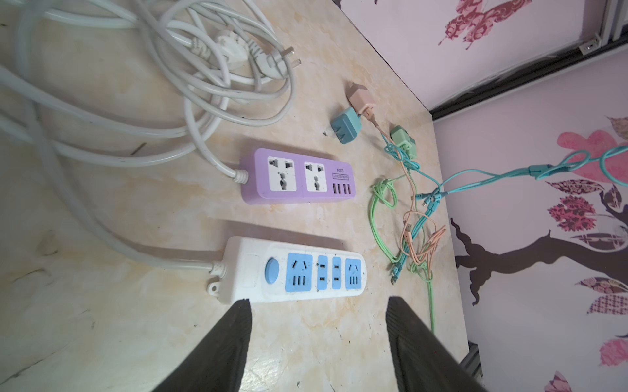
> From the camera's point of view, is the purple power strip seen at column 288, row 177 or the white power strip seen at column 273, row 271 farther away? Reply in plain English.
The purple power strip is the farther one.
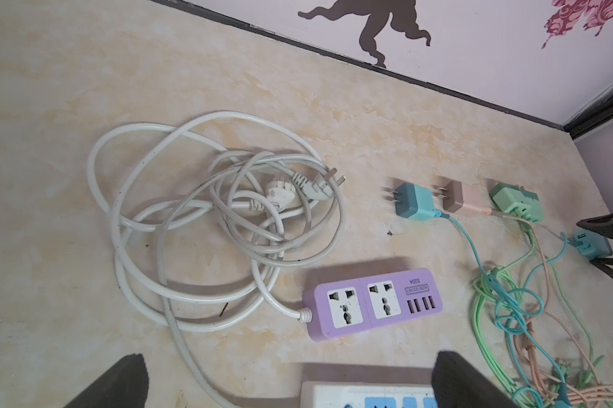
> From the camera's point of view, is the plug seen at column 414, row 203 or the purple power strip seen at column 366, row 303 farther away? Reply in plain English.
The plug is the farther one.
